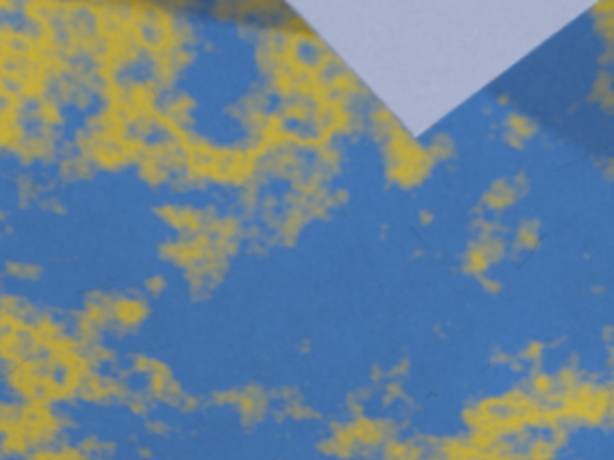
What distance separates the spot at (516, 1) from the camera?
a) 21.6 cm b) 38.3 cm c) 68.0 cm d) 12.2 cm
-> a)
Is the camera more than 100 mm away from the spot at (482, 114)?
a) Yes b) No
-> a)
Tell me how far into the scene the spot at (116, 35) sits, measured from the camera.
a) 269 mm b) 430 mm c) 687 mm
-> a)
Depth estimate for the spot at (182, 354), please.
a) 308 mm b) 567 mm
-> a)
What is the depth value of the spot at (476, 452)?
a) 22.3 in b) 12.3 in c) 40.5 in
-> b)
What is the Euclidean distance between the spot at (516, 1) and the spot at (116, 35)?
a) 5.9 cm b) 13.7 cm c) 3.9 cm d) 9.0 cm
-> d)
